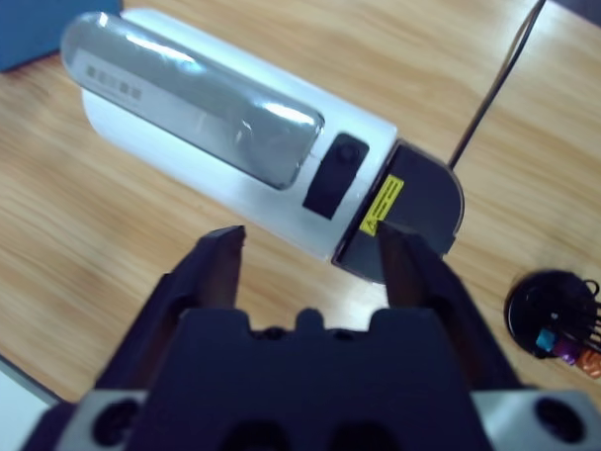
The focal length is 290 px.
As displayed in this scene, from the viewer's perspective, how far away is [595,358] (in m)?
0.250

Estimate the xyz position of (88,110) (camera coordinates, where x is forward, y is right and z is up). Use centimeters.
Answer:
(19.7, -13.7, 7.5)

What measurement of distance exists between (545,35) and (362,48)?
0.229m

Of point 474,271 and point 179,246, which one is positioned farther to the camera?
point 179,246

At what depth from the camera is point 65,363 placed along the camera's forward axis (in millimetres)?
418

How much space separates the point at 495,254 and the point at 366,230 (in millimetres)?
247

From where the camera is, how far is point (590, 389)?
1.119 feet

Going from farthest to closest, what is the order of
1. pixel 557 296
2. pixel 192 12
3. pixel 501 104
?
pixel 192 12
pixel 501 104
pixel 557 296

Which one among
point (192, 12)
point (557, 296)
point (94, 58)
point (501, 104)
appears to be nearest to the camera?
point (94, 58)

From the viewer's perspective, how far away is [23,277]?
0.430 metres

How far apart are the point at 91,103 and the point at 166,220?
232 millimetres

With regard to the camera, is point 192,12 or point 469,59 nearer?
point 469,59

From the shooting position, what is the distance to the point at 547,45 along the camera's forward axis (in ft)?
1.185

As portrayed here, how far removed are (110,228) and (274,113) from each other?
1.174 feet

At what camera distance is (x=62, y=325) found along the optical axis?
0.420 m

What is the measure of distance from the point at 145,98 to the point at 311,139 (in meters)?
0.102

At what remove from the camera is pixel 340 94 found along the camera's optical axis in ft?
1.274

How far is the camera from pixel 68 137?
428mm

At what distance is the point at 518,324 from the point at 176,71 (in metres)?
0.435

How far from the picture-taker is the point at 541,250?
35.4 centimetres

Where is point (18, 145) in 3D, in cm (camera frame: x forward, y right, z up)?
(43.7, -41.3, 11.7)

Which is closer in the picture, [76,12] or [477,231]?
[477,231]

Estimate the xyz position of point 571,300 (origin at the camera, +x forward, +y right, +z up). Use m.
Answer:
(0.335, 0.328, -0.090)
